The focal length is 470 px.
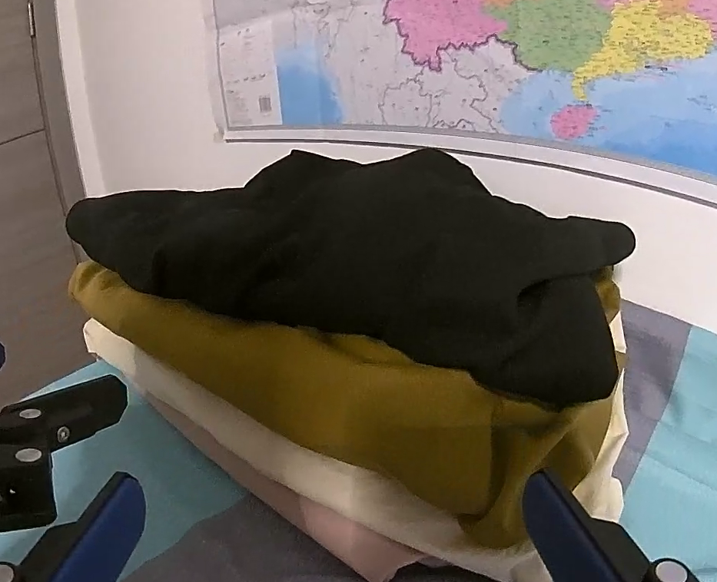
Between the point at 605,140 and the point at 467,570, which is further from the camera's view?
the point at 605,140

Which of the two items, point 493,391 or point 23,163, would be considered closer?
point 493,391

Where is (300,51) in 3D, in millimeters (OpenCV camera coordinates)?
(-60, -275, 487)

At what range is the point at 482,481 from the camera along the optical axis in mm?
167

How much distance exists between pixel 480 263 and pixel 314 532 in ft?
0.481

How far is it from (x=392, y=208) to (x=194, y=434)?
183 mm

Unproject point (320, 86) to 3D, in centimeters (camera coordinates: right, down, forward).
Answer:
(-3.8, -22.7, 48.8)

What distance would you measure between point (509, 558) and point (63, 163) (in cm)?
138.8

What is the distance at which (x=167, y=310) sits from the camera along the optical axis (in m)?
0.273

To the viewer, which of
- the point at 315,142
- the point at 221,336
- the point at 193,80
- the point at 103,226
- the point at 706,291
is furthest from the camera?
the point at 193,80

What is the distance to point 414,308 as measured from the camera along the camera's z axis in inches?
7.43

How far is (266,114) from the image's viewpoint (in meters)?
0.572

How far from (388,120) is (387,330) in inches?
12.10

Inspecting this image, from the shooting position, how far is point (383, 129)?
0.452 meters

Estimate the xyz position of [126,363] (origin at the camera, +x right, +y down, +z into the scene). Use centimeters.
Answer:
(-17.2, 5.0, 31.8)

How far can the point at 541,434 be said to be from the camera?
17.0 cm

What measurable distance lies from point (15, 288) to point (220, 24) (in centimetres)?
104.7

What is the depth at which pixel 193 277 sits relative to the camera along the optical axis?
0.263m

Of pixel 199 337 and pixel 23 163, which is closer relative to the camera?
pixel 199 337

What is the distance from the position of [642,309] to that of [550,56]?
0.204 metres

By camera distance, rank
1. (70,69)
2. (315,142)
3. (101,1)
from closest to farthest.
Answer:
1. (315,142)
2. (101,1)
3. (70,69)

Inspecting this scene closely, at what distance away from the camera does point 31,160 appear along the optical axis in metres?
1.046

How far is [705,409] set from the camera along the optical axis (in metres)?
0.272
